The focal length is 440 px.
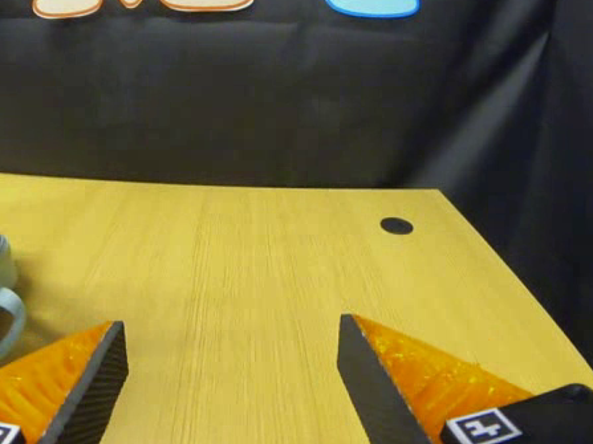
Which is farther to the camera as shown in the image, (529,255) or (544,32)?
(529,255)

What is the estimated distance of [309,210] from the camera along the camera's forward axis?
2.361 feet

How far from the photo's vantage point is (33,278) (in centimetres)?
47.1

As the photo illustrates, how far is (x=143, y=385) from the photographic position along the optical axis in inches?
14.56

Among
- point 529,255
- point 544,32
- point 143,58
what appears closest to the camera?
point 143,58

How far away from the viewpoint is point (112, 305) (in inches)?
18.14

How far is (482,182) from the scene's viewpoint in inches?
33.68

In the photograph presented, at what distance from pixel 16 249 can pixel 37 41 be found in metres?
0.390

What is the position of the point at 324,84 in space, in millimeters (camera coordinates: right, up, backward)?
(51, 260, -676)

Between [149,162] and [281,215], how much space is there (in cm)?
26.2

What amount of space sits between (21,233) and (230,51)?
46.8cm

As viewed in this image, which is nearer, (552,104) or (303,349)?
(303,349)

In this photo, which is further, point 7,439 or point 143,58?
point 143,58

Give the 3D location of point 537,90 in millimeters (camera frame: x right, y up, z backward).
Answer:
(527, 283, -758)

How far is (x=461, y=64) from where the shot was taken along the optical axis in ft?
2.324

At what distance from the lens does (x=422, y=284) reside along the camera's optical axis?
1.853 ft

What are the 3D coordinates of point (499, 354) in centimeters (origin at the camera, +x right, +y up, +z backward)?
(24.2, -18.6, -44.1)

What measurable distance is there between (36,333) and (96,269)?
0.142 meters

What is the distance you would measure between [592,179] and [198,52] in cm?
81.2

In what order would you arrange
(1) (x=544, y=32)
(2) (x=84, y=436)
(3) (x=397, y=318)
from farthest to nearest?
(1) (x=544, y=32)
(3) (x=397, y=318)
(2) (x=84, y=436)

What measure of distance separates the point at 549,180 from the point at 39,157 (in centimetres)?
105.5

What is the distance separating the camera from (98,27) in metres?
0.553

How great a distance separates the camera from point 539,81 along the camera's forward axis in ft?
2.454
